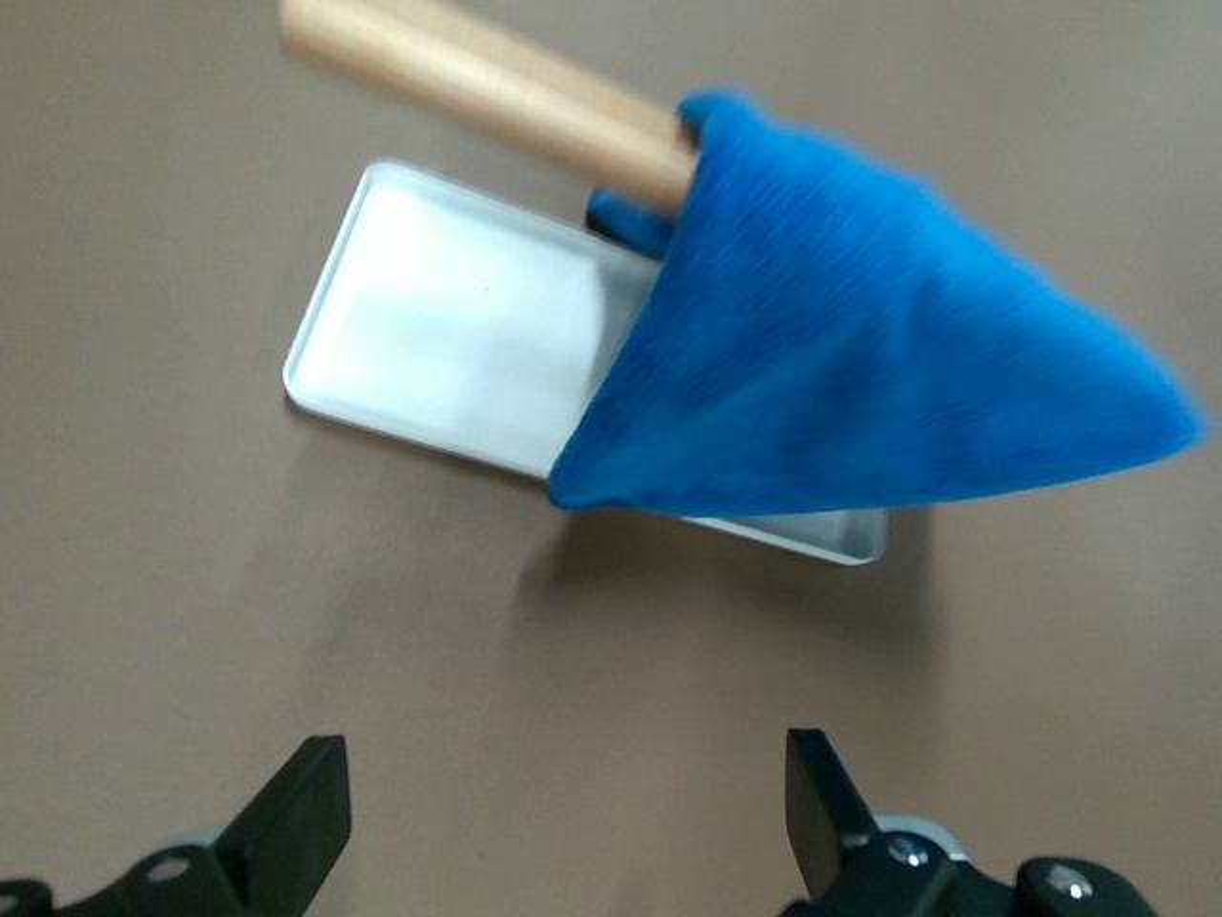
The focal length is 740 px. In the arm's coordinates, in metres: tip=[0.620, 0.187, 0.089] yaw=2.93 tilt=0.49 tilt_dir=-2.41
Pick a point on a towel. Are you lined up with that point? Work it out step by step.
Towel: pixel (837, 348)
Going straight down, the gripper lands at: (507, 732)
Error right in the picture ≈ 0.062 m
Error up in the picture ≈ 0.093 m
Picture right, in the arm's axes = (cos(yaw), sin(yaw)) = (cos(2.93), sin(2.93)) = (-0.978, 0.210)
Picture up, in the arm's axes = (-sin(yaw), cos(yaw)) = (-0.210, -0.978)
Move = error right × picture right + error up × picture up = 0.062 × (-0.978, 0.210) + 0.093 × (-0.210, -0.978) = (-0.080, -0.078) m
New position = tip + move = (0.620, 0.187) + (-0.080, -0.078) = (0.540, 0.109) m
Length of the move = √((-0.080)² + (-0.078)²) = 0.112 m
Lined up (within 0.02 m)? 0.112 ≥ 0.02, so no
